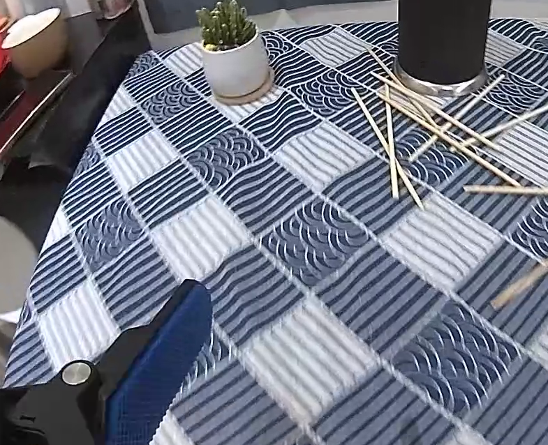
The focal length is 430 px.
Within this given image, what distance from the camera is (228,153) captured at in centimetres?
45.4

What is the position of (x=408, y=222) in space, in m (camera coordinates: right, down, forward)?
(0.113, 0.001, 0.352)

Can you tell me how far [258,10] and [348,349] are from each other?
0.561 meters

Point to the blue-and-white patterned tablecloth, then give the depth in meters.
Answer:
(280, 267), 0.355 meters

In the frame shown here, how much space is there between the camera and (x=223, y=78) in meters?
0.476

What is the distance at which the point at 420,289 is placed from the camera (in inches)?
12.31

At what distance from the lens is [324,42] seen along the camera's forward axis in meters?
0.556

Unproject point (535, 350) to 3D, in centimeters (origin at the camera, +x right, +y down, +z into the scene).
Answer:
(17.8, 9.9, 25.7)

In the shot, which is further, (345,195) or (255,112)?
(255,112)

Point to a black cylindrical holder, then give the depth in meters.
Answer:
(446, 16), 0.375 meters

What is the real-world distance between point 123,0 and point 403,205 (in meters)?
0.559

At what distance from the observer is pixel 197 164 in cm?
45.0

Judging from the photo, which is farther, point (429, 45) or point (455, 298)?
point (429, 45)

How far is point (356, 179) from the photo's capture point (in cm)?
39.0

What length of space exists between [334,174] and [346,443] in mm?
240

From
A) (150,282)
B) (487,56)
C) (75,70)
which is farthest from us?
(75,70)

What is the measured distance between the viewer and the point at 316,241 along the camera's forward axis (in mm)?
363

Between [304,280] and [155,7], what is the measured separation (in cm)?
56.1

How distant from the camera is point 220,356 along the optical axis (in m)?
0.317

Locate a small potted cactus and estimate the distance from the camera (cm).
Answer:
(233,52), 44.9 cm
